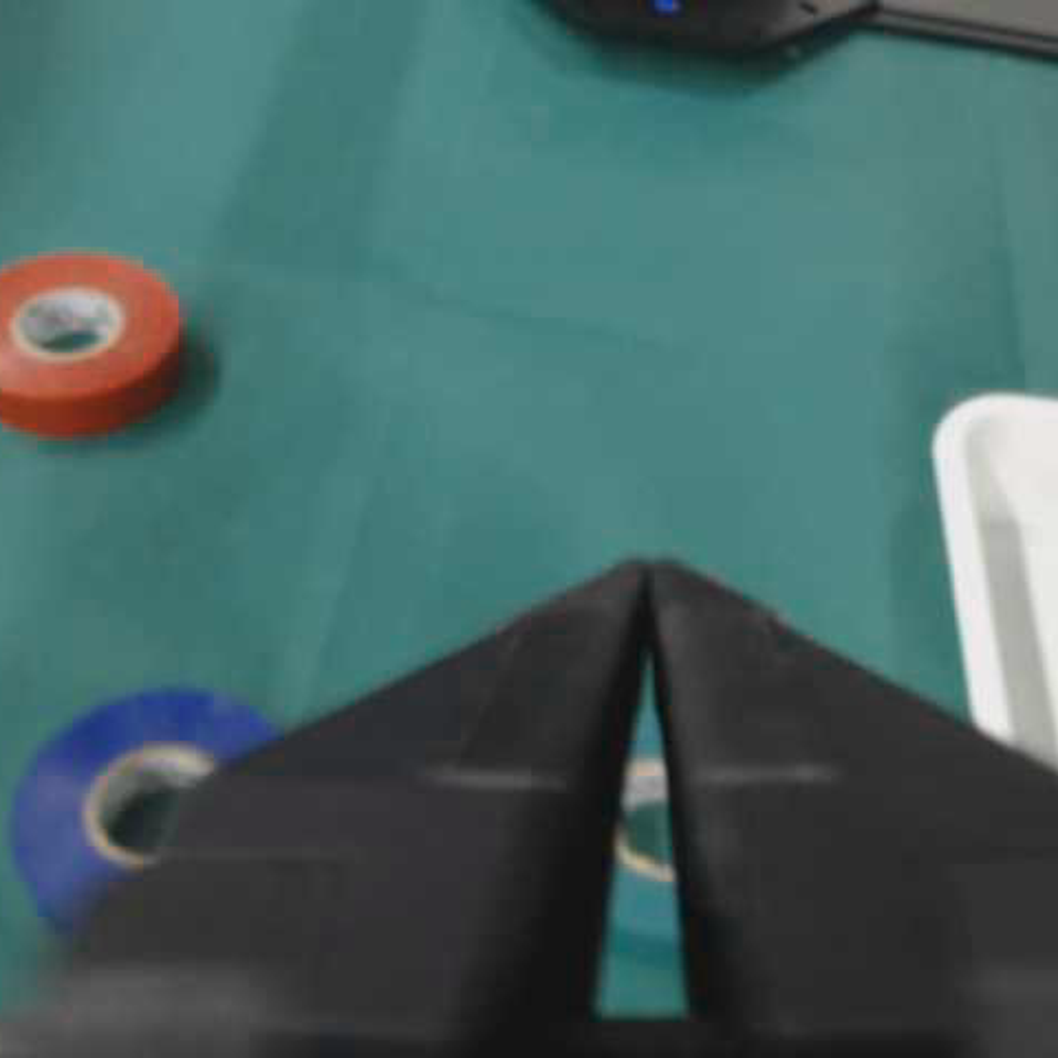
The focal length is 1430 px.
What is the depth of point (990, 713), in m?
0.410
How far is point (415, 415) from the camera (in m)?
0.499
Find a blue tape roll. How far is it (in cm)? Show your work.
Location: (155, 732)
Endpoints: (21, 871), (210, 692)
Apparent span = √((210 - 21)² + (871 - 692)²) = 260 px
Actual span ≈ 6.7 cm
Depth = focal length × actual span / apparent span = 1430 × 6.7 / 260 = 36.9 cm
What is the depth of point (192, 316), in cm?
51.2
